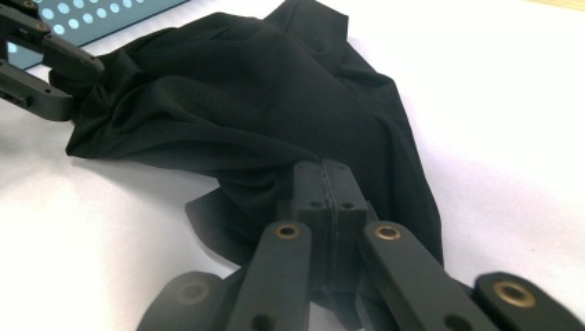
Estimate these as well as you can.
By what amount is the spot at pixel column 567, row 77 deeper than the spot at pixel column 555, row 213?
It's 59 mm deeper.
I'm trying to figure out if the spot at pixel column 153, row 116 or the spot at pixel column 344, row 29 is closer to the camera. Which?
the spot at pixel column 153, row 116
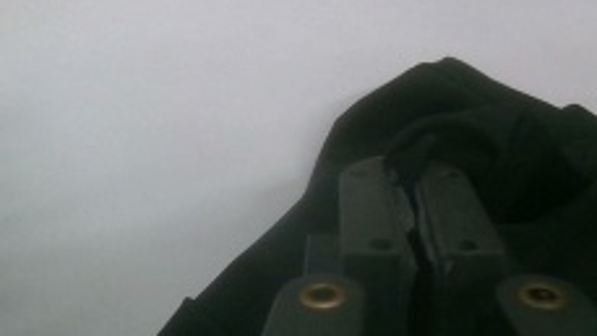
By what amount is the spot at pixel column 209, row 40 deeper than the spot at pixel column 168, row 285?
It's 100 mm deeper.
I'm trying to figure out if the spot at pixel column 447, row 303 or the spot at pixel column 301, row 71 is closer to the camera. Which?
the spot at pixel column 447, row 303
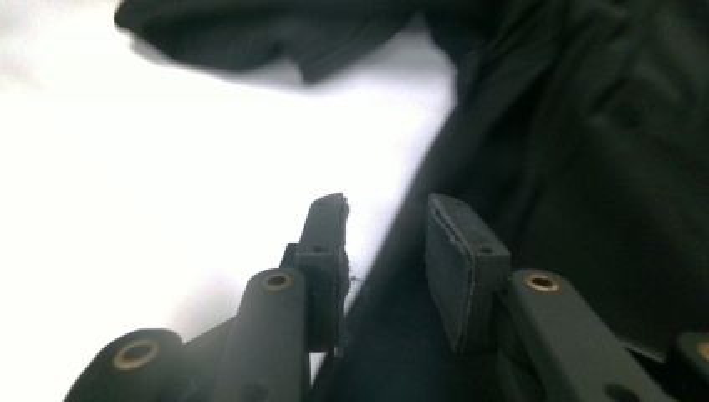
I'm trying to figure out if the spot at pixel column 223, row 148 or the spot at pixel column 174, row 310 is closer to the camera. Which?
the spot at pixel column 174, row 310
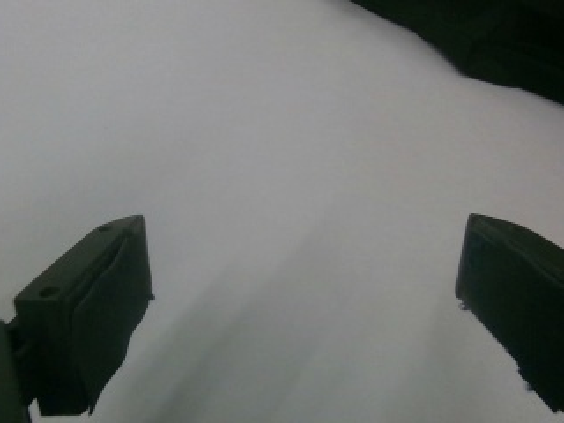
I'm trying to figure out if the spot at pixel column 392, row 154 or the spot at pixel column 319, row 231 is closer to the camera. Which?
the spot at pixel column 319, row 231
